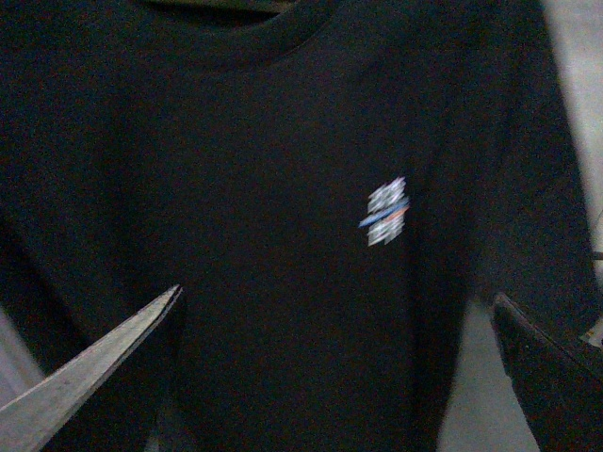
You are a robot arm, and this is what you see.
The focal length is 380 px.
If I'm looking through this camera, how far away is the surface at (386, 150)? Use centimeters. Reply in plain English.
From the viewpoint of this photo, the surface at (386, 150) is 24.0 centimeters away.
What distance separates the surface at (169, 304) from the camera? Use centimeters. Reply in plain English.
The surface at (169, 304) sits 8.7 centimeters from the camera.
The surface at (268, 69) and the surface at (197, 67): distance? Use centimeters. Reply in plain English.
The straight-line distance between the surface at (268, 69) and the surface at (197, 67) is 3.7 centimeters.
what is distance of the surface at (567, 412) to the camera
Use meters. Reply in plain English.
The surface at (567, 412) has a depth from the camera of 0.077 meters.
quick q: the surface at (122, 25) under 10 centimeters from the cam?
no
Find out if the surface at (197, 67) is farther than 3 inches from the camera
yes
